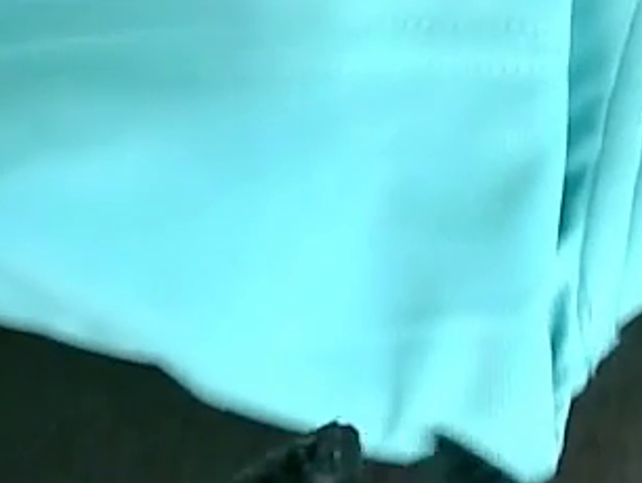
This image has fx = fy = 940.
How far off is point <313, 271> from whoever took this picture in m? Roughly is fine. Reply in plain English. From the look of it, point <313, 271> is 0.17 m from the camera.
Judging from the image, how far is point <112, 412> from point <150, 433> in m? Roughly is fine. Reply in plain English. Straight-line distance, point <112, 412> to point <150, 433>: 0.01 m.
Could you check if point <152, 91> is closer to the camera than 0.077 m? no
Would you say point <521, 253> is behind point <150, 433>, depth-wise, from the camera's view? no
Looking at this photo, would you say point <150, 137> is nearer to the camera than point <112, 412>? yes
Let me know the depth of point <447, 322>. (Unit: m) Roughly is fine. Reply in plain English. Measured from the camera, point <447, 322> is 0.17 m away.
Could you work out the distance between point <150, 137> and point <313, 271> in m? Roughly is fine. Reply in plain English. From point <150, 137> to point <313, 271> it is 0.04 m.
